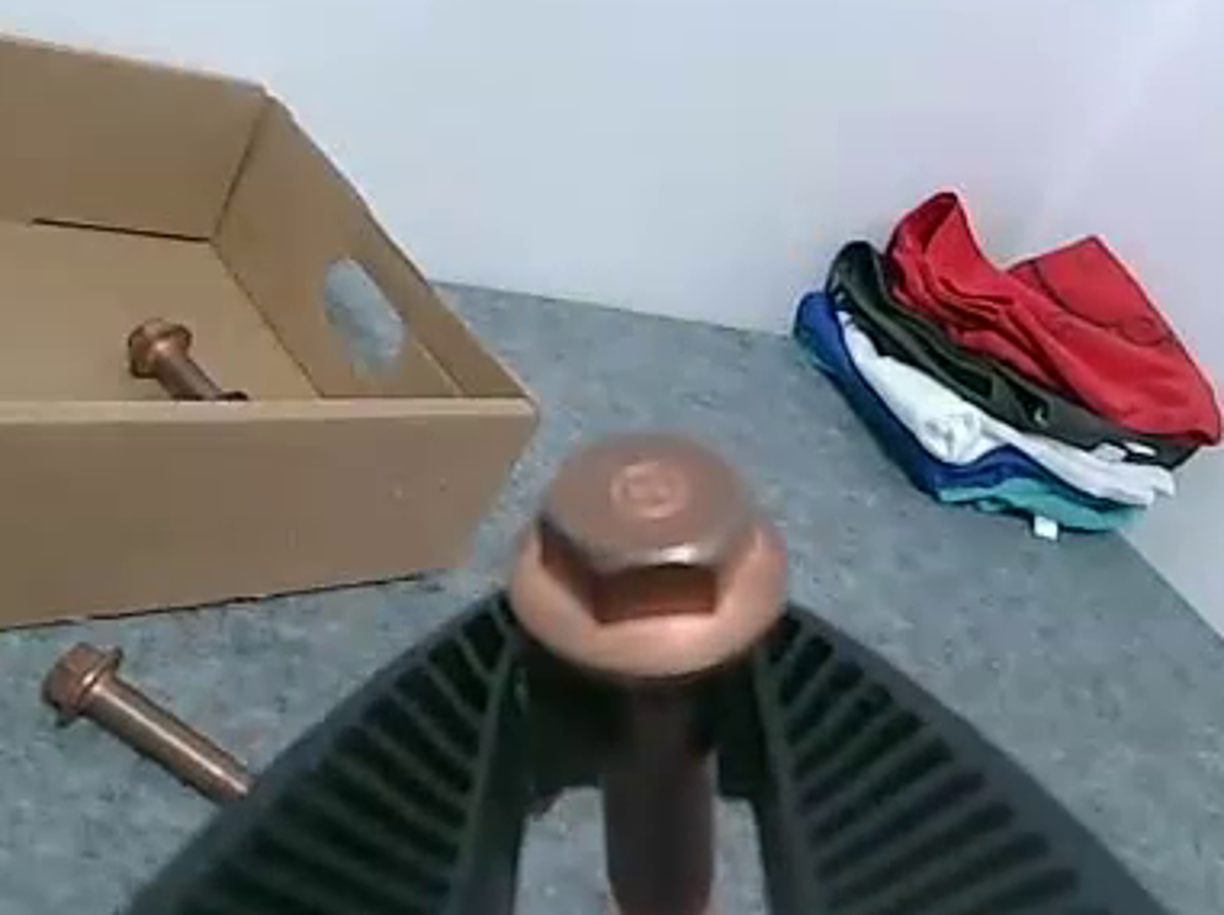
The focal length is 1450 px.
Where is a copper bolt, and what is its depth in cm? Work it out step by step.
Location: (81, 685)
Endpoints: (53, 669), (240, 760)
Size in pixels = √((240 − 53)² + (760 − 669)²) = 208 px
Actual size ≈ 4.7 cm
Distance from the camera = focal length × actual size ÷ size in pixels = 1450 × 4.7 ÷ 208 = 32.8 cm
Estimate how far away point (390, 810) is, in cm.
9.8
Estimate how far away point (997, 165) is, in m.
0.797
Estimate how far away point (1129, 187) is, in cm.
80.2
